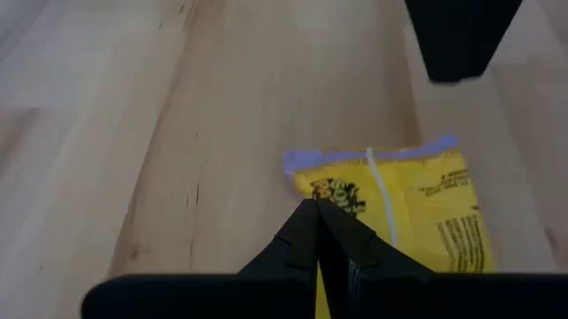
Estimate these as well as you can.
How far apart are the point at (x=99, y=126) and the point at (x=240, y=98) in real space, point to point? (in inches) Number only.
3.1

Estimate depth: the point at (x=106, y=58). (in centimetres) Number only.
17.9

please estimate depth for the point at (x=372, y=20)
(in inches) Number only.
7.4

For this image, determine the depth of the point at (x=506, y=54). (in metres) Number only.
0.170

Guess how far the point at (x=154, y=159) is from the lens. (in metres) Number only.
0.145

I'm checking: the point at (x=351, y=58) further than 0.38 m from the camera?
Nope

